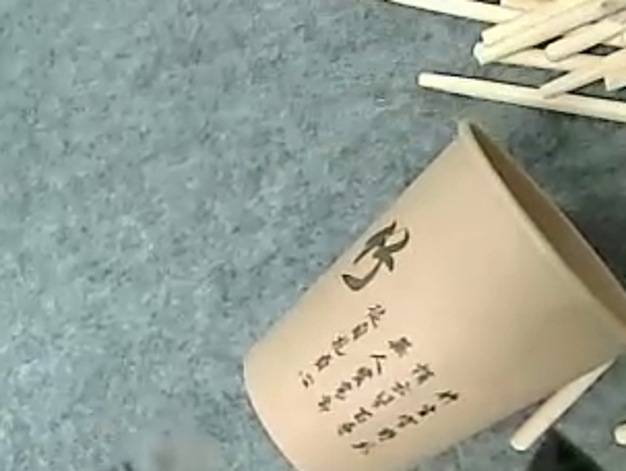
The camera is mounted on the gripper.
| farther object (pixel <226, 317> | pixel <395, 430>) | Pixel <226, 317>. |
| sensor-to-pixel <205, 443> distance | 12.2 inches. |
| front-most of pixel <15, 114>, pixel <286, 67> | Pixel <286, 67>. |
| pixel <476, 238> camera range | 8.5 inches. |
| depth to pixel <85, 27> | 15.8 inches. |
